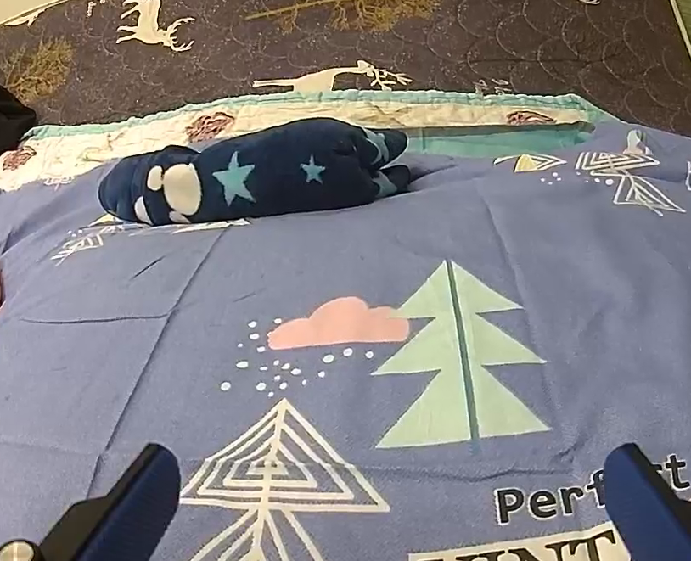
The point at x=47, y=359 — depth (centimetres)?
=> 33.7 centimetres
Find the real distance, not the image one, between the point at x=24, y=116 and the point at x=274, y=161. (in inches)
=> 37.9 inches
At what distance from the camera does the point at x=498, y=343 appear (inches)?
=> 11.7 inches
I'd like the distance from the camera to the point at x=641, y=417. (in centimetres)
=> 23.2 centimetres
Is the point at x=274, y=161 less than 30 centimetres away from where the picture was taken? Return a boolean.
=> false
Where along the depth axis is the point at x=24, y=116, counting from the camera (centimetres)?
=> 107.4 centimetres
